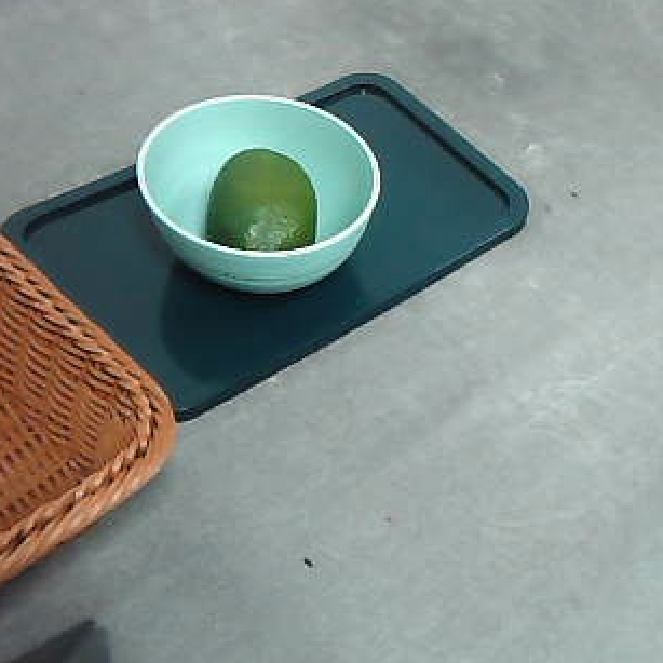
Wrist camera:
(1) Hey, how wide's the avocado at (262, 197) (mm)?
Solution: Somewhere near 54 millimeters.
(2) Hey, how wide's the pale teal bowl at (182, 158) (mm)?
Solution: Somewhere near 122 millimeters.
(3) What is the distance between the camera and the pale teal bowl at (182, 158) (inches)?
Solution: 20.6 inches, roughly.
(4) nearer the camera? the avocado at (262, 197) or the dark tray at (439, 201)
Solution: Should be the avocado.
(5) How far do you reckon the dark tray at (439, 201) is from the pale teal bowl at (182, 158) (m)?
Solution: Around 0.150 meters.
